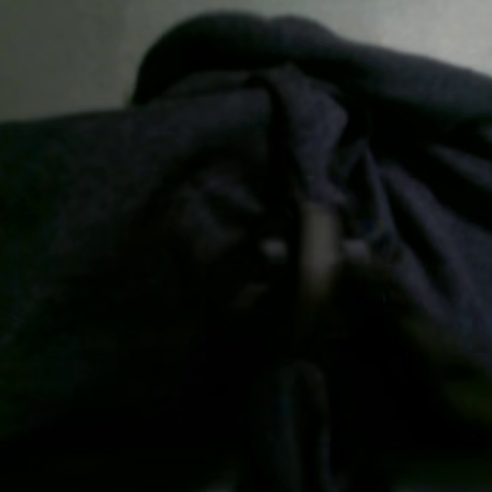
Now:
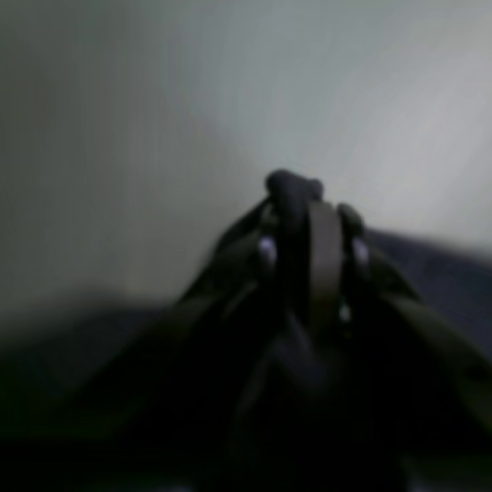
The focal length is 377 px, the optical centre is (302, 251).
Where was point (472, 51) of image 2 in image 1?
out of view
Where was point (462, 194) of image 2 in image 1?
[472, 36]
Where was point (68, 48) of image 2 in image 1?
out of view
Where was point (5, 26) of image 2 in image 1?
out of view
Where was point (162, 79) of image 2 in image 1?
out of view
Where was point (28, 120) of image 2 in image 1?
out of view
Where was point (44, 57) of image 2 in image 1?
out of view
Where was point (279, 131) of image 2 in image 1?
out of view
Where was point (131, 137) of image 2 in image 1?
out of view
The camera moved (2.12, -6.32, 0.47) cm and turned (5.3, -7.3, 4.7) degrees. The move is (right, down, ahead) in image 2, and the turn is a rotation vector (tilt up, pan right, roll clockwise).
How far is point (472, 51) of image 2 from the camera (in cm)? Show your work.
Match in image 1: out of view, so can't triangulate
Depth by eye ~ 16.9 cm
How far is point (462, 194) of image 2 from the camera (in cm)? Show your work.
Match in image 1: (472, 36)
Lens distortion: small
Corrected for the turn = (472, 36) rotated by (-5.3, 7.3, -4.7) degrees = (505, 53)
Parallax in y = 53 - 194 = -141 px
Pixels from centre = 53 - 251 = -198 px
Depth = (focal length * move down - pixels from centre * move ahead) / parallax = (377 * (-6.32) - (-198) * 0.47) / (-141) = (-2382.64 - (-93.06)) / (-141) = -2289.58 / (-141) = 16.2 cm
